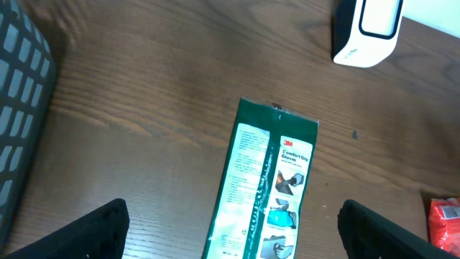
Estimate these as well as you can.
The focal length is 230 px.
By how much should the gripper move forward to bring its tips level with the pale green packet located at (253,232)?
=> 16.7 cm.
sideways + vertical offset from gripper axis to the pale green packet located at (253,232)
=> Right by 3.2 cm, down by 21.1 cm.
